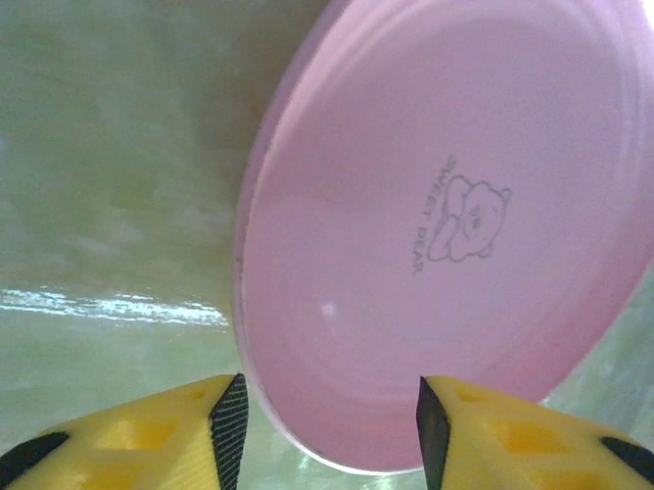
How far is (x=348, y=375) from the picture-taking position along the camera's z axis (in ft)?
0.523

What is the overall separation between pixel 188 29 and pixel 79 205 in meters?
0.050

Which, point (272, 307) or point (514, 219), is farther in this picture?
point (514, 219)

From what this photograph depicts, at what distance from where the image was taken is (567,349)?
19.4 cm

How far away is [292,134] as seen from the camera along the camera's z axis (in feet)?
0.373

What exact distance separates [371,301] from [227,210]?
6.7 centimetres

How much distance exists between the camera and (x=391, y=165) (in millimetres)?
134

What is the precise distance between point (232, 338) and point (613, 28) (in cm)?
18.5

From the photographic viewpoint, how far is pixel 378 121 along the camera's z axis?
12.6 cm

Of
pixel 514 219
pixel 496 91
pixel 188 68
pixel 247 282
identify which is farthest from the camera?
pixel 514 219

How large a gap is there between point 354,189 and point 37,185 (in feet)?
0.280

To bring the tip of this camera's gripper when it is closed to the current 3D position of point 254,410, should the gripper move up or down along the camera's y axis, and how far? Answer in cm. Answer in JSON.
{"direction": "down", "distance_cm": 3.3}

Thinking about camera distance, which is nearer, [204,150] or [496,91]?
[204,150]

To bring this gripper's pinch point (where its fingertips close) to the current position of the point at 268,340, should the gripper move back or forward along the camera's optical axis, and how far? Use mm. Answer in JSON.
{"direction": "forward", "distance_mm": 35}

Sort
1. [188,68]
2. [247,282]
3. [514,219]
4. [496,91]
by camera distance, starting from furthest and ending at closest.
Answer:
[514,219], [496,91], [247,282], [188,68]

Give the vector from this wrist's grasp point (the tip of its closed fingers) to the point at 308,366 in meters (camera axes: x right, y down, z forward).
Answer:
(-0.008, 0.015, 0.050)

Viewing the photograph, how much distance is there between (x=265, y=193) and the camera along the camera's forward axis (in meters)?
0.115

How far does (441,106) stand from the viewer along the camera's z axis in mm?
134

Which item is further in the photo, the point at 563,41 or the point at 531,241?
the point at 531,241

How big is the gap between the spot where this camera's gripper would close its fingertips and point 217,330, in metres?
0.050

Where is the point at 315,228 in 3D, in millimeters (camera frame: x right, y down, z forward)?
(-4, -5, 129)

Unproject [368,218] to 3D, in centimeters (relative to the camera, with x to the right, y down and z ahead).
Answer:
(1.4, -0.9, 13.8)

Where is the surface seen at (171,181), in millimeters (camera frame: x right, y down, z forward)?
(-41, -17, 105)

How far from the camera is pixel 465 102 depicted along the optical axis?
0.138m

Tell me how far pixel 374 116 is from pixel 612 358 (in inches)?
11.00

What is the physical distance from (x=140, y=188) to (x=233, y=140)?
1.07 inches

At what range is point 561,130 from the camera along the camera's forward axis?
166mm
